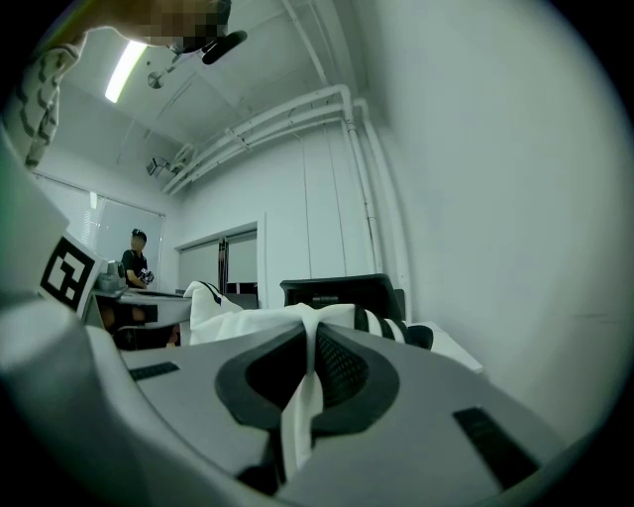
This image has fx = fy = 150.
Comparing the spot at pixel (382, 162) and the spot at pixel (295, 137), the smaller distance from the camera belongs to the spot at pixel (382, 162).
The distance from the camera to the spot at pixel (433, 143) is 648mm.
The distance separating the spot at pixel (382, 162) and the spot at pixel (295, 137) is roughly 1119mm.
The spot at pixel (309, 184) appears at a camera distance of 1398mm.
